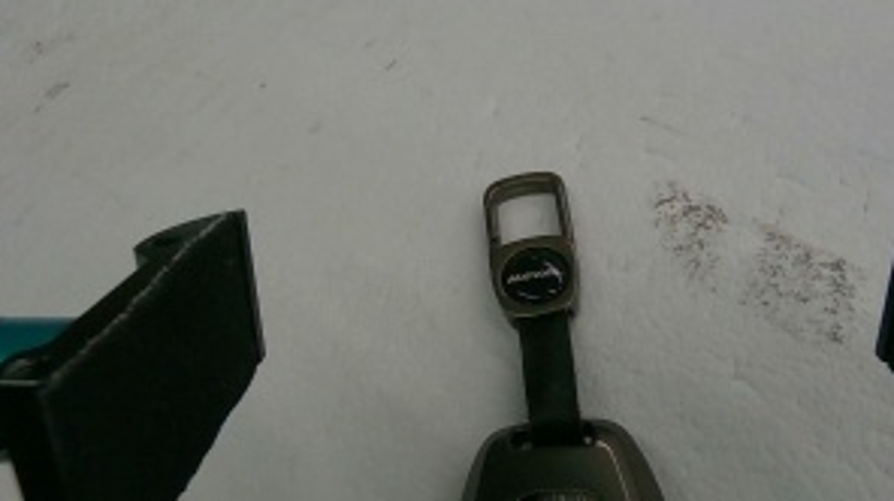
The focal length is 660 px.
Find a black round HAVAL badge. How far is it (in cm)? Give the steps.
Position in the image: (536, 273)
Edges: (502, 276), (569, 276)
Size in the image = 569 - 502 = 67 px
True size ≈ 1.5 cm
Distance from the camera = focal length · true size / size in the image = 660 · 1.5 / 67 = 14.8 cm
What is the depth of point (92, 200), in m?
0.197
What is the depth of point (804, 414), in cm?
13.2
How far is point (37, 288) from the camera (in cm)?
18.1
